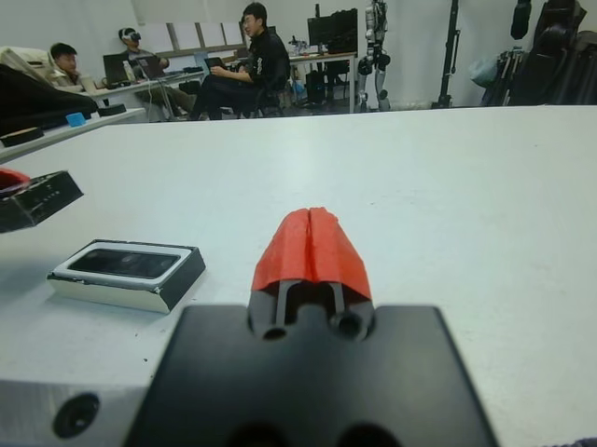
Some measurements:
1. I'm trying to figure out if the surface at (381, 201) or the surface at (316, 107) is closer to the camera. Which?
the surface at (381, 201)
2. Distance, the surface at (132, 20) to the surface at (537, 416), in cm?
approximately 422 centimetres
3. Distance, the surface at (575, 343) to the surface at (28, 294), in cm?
approximately 37 centimetres
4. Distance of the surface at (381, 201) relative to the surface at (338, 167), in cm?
approximately 12 centimetres
